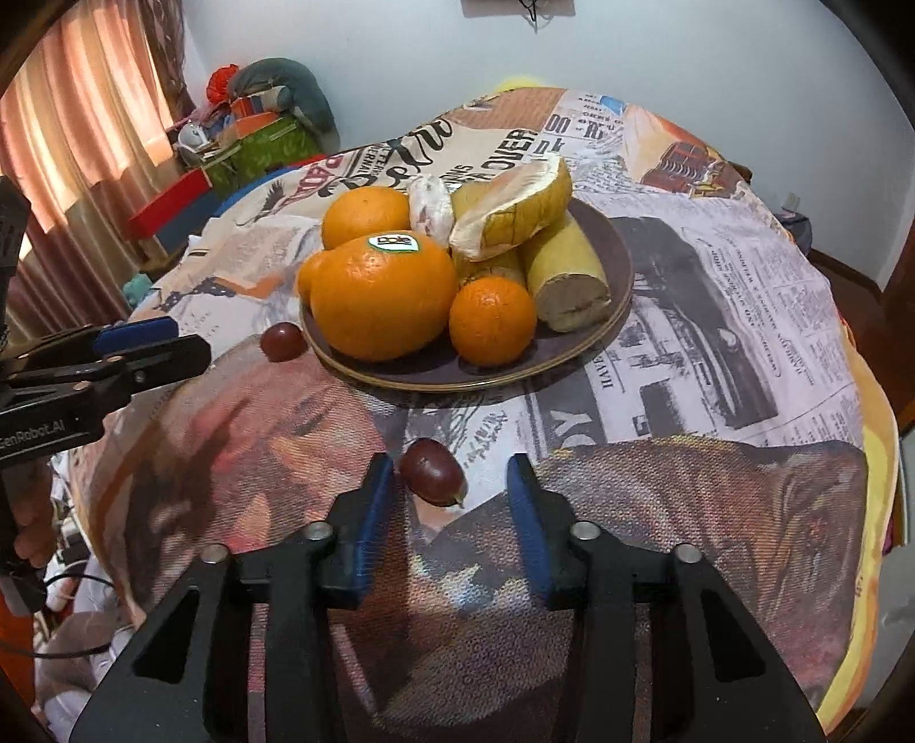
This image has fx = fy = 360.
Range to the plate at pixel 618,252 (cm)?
17.1
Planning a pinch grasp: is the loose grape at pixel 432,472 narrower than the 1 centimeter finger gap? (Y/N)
N
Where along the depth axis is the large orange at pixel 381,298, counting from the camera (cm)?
12.9
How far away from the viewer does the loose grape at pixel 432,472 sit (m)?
0.119
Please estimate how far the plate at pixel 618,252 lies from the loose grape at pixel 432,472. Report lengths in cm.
15.2
